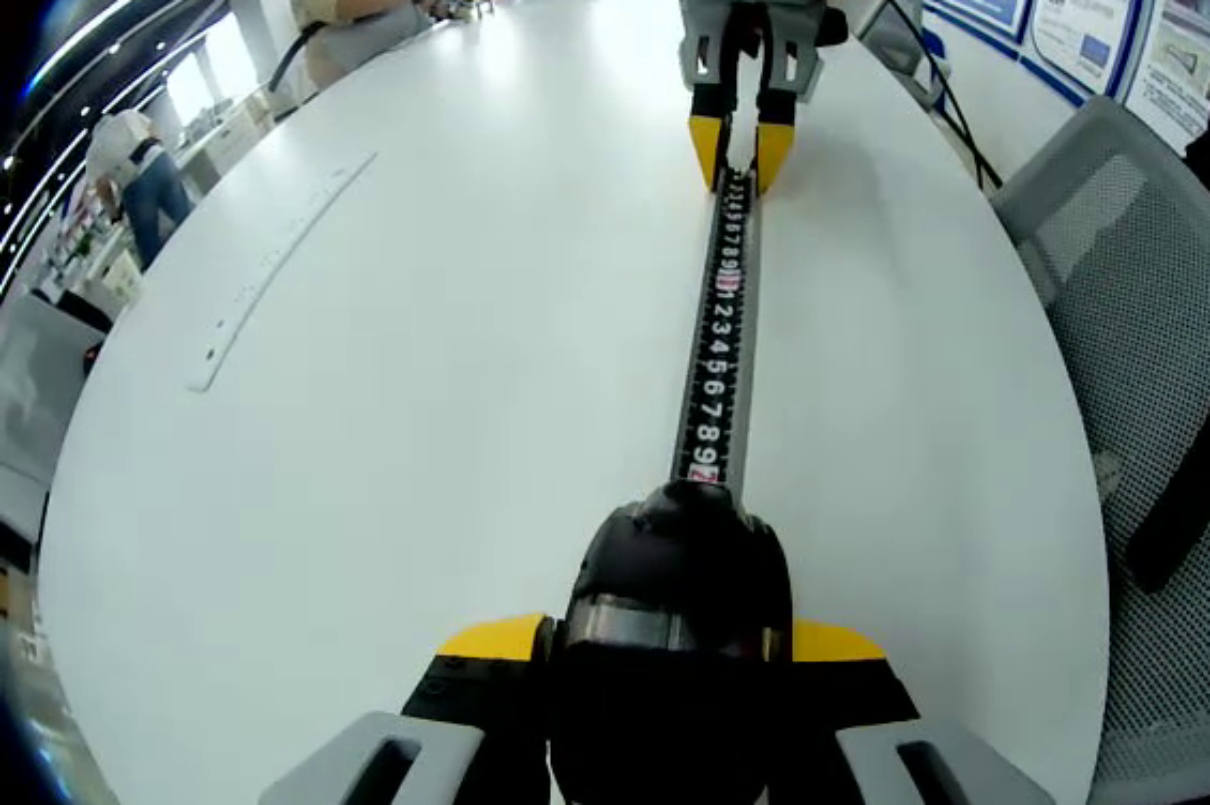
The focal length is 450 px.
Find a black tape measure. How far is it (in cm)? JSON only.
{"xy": [712, 442], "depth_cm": 18.2}
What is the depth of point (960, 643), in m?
0.14
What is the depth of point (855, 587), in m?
0.16
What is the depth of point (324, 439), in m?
0.20
